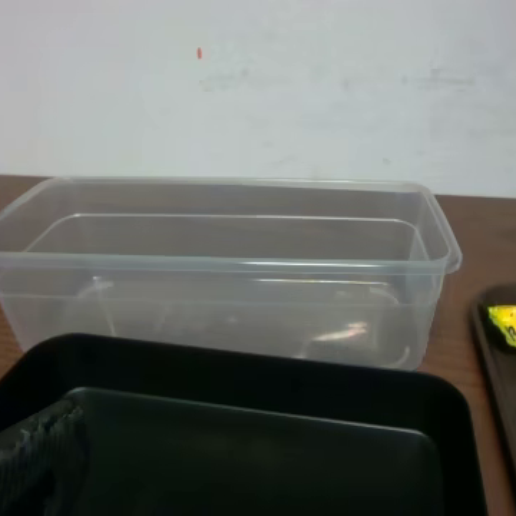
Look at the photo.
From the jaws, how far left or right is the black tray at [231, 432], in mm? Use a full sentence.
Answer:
For the fingers to line up with the black tray at [231, 432], the hand should shift 45 millimetres to the left.
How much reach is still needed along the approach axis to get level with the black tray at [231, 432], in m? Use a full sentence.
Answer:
Looking down the gripper's axis, the fingertips are behind the black tray at [231, 432] by 0.139 metres.
